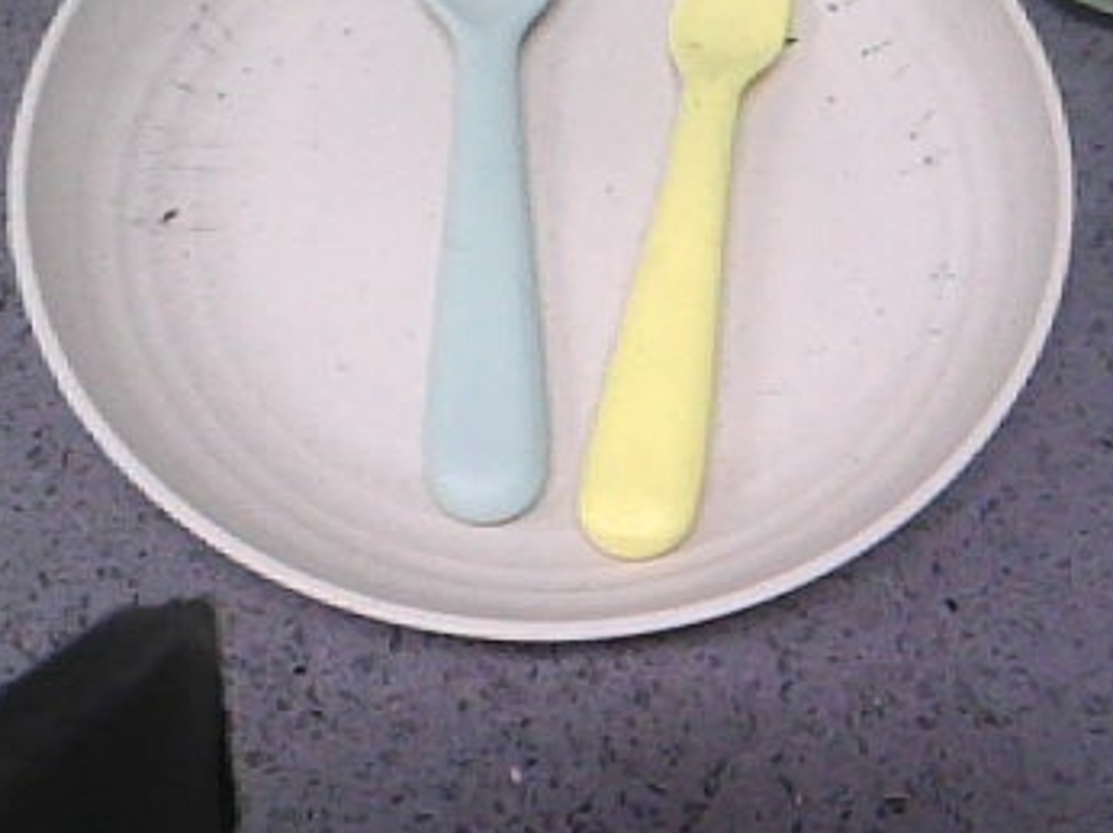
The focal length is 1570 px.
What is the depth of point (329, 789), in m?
0.27
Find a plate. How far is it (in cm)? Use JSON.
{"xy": [233, 130], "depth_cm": 32.5}
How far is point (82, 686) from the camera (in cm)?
9.7
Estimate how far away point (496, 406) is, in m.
0.29
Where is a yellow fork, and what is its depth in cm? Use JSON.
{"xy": [731, 17], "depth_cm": 34.1}
